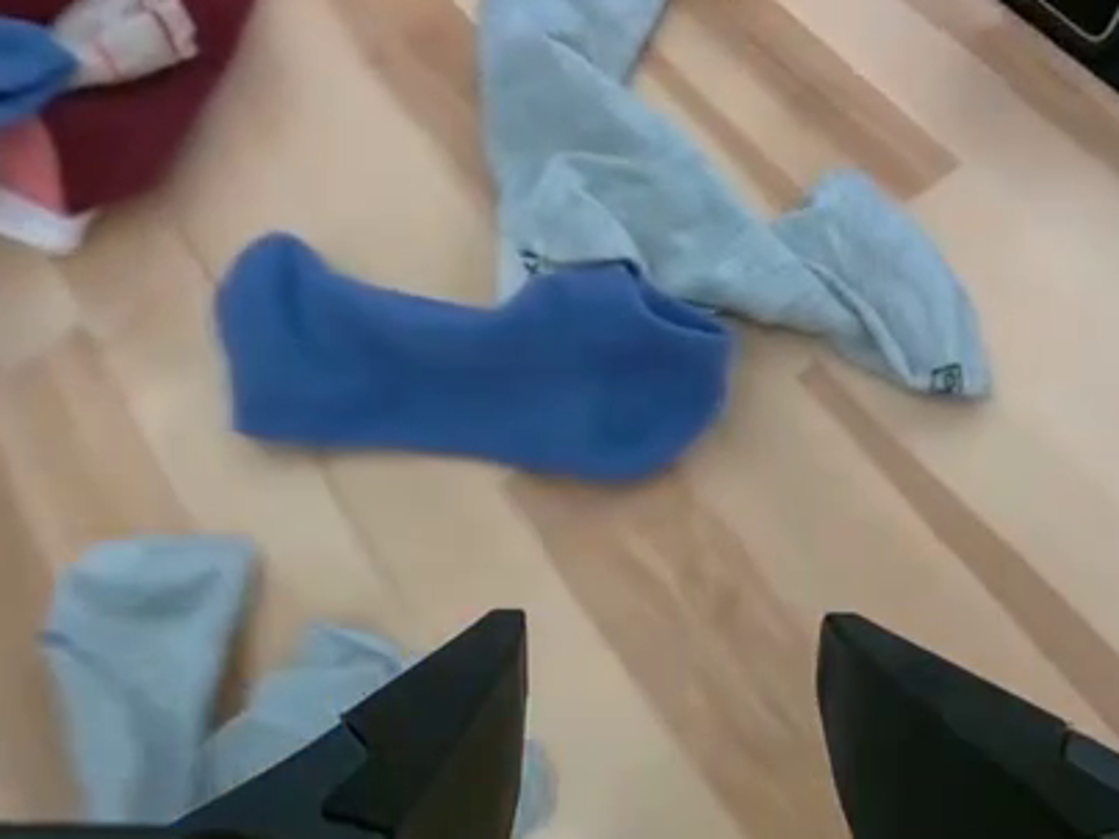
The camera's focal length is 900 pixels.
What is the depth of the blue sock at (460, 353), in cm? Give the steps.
Actual size ≈ 15.6 cm
Opposite edges: (220, 325), (723, 385)
Size in pixels = √((723 - 220)² + (385 - 325)²) = 507 px
Depth = focal length · actual size / size in pixels = 900 · 15.6 / 507 = 27.7 cm
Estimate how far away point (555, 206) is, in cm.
26.5
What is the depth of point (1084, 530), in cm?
24.1
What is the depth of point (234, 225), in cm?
31.7
